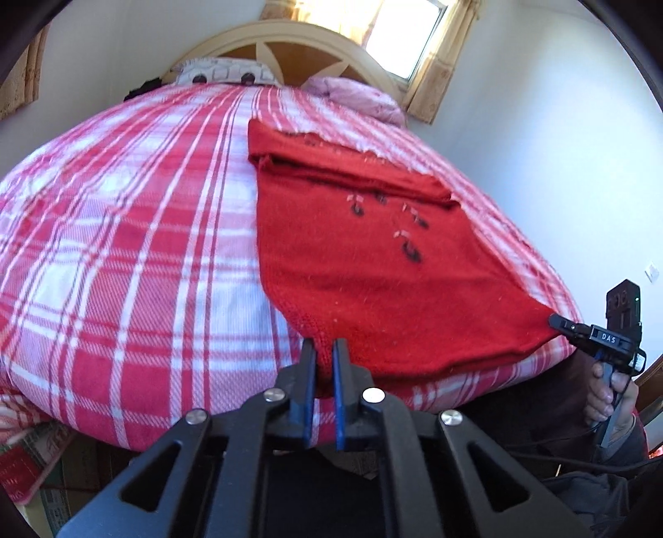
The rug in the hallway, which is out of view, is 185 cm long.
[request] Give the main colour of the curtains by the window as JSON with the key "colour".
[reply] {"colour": "beige"}
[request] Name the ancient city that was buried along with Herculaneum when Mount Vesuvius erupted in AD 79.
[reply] Pompeii
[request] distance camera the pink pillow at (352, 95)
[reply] 1149 mm
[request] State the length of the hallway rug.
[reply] The hallway rug is 185 cm long.
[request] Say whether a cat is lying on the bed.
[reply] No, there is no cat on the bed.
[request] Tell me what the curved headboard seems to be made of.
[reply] The headboard seems to be made of wood.
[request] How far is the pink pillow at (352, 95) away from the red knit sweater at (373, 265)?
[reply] 1393 mm
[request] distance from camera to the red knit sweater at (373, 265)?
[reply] 233 mm
